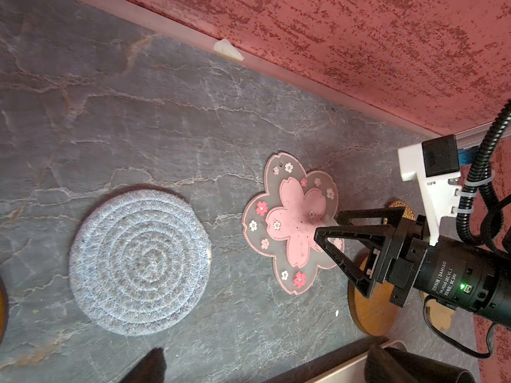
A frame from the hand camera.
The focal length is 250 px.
If I rotate the picture 270 degrees clockwise, is the gripper below or above the grey woven round? Answer: above
Splitting the image down the middle, would the right piece hold less or more of the grey woven round than the left piece? Answer: less
